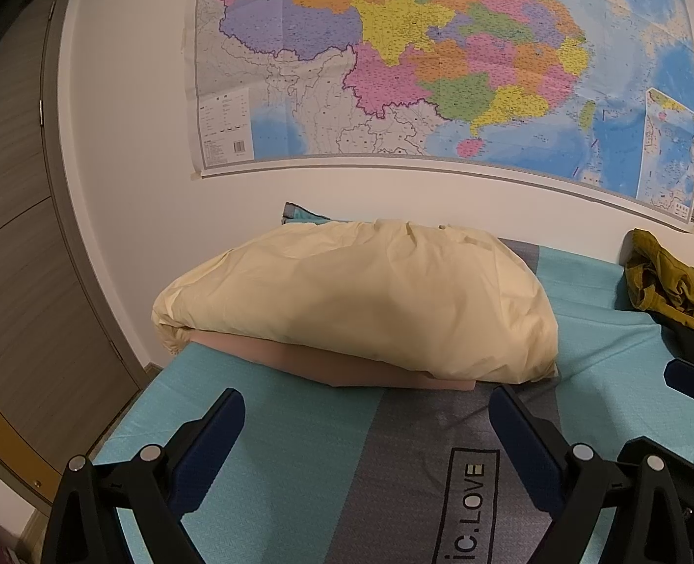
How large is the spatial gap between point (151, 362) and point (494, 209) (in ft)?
4.636

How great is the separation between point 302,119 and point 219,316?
32.7 centimetres

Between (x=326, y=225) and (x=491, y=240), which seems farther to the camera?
(x=326, y=225)

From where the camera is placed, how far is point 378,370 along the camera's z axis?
0.232m

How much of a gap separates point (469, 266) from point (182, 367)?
0.298 m

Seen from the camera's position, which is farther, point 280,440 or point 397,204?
point 397,204

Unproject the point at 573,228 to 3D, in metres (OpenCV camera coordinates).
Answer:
(0.322, -0.085, 0.340)

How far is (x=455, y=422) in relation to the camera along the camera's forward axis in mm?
204

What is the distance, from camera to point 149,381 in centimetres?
113.0

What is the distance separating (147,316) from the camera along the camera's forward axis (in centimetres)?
93.0

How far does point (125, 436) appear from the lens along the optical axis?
0.626 ft

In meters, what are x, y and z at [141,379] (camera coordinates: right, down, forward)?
(-0.957, 0.421, 1.104)

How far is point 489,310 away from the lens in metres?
0.226

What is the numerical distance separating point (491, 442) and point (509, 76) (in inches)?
16.40

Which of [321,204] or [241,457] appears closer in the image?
[241,457]

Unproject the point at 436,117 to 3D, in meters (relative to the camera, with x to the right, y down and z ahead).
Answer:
(0.116, -0.225, 0.352)

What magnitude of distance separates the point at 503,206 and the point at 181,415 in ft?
1.492

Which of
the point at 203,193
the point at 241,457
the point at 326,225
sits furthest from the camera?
the point at 203,193

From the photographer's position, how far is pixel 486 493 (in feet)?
0.490

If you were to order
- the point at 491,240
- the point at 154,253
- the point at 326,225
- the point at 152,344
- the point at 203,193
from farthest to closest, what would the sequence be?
1. the point at 152,344
2. the point at 154,253
3. the point at 203,193
4. the point at 326,225
5. the point at 491,240

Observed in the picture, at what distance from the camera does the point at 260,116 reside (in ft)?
1.442

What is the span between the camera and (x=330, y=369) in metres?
0.241

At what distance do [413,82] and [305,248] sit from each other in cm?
27.1
